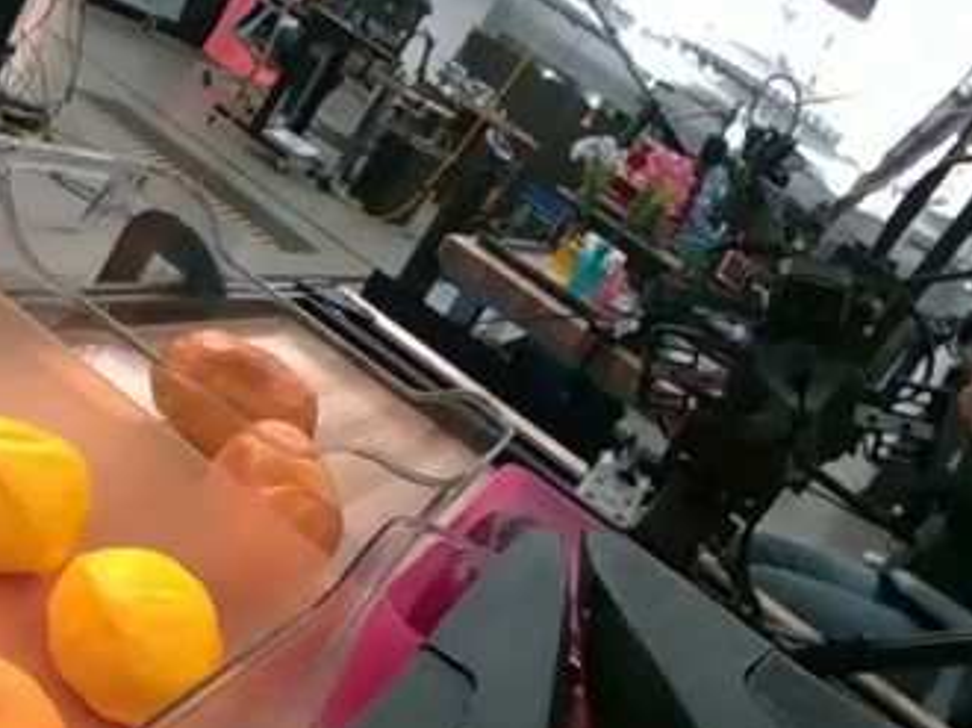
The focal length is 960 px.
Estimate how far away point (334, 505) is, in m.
0.422
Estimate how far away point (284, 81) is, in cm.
554.6
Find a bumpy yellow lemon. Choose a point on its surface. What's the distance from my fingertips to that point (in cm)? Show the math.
Where the fingertips would meet: pixel (580, 579), depth ≈ 11.0 cm
Bumpy yellow lemon: pixel (136, 638), depth ≈ 30.0 cm
Forward = object depth - fingertip depth = 30.0 - 11.0 = 19.0 cm
Right of the fingertips ≈ -12.2 cm
Down from the fingertips ≈ 5.2 cm
Straight-line distance = √(forward² + right² + down²) = √(19.0² + (-12.2)² + 5.2²) = 23.2 cm
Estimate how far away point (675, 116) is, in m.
5.112
